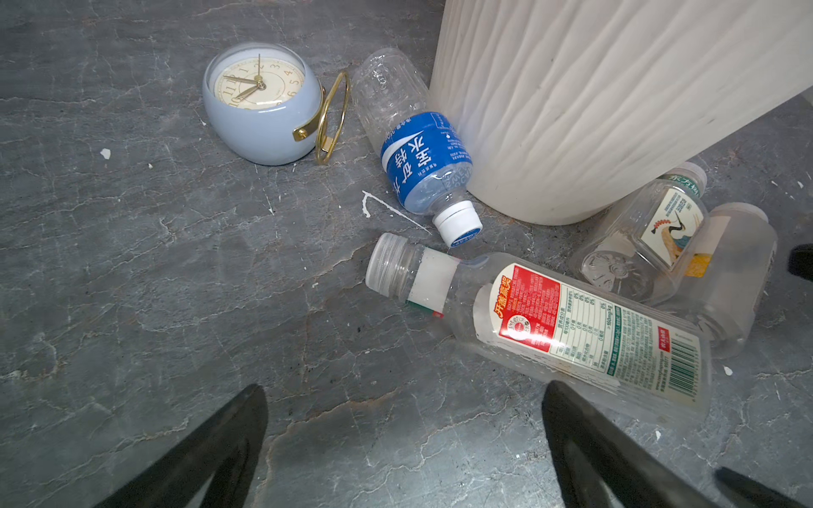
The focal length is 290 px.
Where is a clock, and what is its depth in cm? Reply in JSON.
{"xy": [266, 103], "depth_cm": 20.7}
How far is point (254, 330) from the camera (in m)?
0.19
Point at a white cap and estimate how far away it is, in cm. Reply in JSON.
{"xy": [458, 225], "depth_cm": 20.1}
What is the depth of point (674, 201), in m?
0.23
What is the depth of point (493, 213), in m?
0.27
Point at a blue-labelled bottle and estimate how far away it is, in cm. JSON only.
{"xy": [424, 155], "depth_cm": 19.9}
